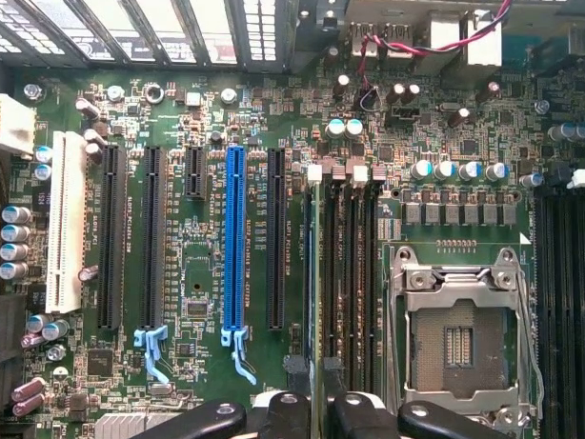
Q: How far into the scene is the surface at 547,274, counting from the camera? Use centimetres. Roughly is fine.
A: Estimated at 20 centimetres.
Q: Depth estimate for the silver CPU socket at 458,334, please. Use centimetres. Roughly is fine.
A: Approximately 19 centimetres.
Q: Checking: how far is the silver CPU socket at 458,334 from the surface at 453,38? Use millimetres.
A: Approximately 148 millimetres.
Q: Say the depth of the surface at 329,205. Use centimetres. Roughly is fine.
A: 20 centimetres or so.
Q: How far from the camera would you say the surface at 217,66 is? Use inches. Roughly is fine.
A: It's 8 inches away.
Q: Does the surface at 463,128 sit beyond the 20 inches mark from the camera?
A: No.
